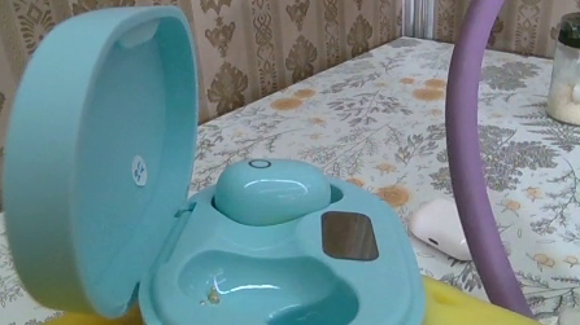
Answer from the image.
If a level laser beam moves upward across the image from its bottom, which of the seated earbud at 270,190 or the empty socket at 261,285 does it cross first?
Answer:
The empty socket.
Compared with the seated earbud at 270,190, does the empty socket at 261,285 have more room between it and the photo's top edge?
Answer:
Yes.
